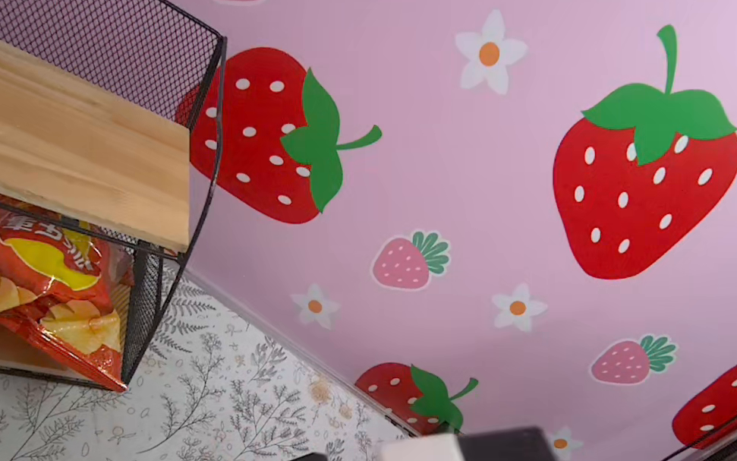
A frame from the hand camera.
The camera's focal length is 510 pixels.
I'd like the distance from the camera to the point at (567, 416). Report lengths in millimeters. 634 mm
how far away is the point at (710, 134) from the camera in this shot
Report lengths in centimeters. 47.7 cm
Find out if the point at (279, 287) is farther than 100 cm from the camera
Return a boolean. False
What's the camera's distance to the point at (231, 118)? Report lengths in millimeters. 584 mm
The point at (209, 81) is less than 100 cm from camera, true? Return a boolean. True
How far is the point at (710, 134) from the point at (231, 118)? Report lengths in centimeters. 47.7 cm
